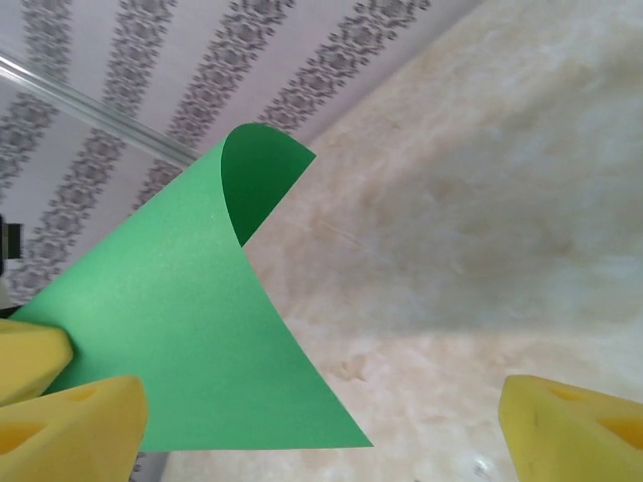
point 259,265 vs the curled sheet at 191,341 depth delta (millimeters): 590
